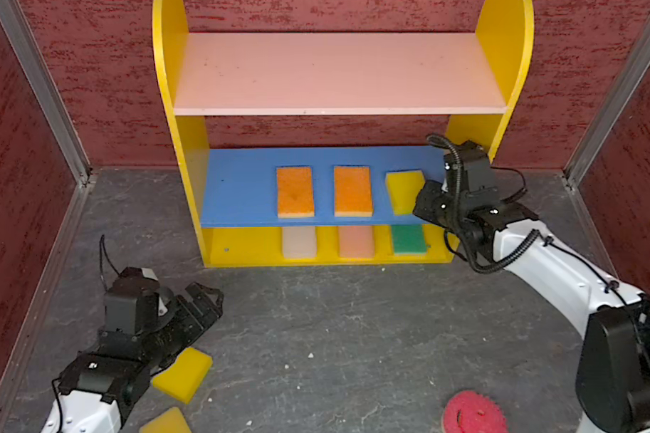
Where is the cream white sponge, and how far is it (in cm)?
(300, 240), 106.0 cm
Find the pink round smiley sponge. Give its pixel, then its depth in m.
(473, 424), 0.829 m
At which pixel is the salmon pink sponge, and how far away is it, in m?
(357, 240), 1.070 m
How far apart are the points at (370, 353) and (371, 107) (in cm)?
45.2
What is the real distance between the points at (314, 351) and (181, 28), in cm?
60.8
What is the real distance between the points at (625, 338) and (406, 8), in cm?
69.5
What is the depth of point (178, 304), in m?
0.733
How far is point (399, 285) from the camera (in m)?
1.043
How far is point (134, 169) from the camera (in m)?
1.246
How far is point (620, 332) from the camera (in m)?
0.486
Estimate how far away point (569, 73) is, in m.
1.075
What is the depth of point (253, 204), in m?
0.975
